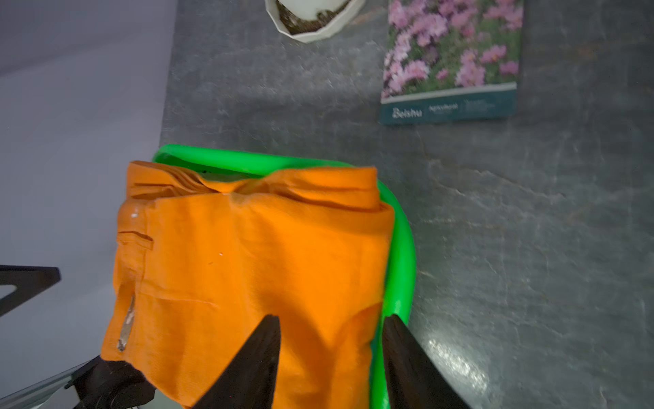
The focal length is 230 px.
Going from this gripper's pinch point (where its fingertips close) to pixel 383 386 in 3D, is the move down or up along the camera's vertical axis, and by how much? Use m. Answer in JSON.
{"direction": "down", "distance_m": 0.068}

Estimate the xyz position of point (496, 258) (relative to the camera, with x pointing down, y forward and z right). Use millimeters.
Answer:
(46, 195, 145)

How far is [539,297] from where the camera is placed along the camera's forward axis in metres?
0.181

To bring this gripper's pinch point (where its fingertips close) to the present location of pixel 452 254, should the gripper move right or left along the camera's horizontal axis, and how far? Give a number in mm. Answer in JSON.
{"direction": "right", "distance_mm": 116}

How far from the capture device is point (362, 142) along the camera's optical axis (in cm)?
25.7

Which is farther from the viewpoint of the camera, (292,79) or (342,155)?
(292,79)

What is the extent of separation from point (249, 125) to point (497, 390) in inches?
15.79

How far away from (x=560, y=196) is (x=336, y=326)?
0.191m

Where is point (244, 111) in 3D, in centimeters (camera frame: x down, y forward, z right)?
(-13.0, 35.9, -12.9)

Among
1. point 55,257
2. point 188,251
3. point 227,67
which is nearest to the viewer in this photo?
point 188,251

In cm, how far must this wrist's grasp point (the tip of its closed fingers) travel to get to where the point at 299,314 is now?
6.5

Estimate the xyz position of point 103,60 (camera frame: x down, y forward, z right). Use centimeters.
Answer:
(-25.1, 43.7, -42.7)

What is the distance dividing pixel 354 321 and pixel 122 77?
615 mm

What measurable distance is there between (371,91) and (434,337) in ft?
0.795

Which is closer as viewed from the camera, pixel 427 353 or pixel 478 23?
pixel 478 23

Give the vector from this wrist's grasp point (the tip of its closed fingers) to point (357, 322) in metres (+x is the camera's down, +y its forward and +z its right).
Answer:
(0.023, 0.054, 0.019)

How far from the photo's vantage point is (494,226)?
7.71 inches

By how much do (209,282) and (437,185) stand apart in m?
0.250

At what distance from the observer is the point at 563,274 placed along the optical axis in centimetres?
17.4

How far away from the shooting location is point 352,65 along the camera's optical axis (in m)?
0.262

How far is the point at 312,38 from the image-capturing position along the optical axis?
0.920 ft

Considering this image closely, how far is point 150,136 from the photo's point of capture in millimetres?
529

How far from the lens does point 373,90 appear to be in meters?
0.250

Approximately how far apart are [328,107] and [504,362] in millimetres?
290

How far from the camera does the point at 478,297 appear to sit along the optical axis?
7.95 inches

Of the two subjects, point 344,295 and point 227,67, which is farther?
point 227,67

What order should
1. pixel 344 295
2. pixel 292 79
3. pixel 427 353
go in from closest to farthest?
pixel 344 295, pixel 427 353, pixel 292 79
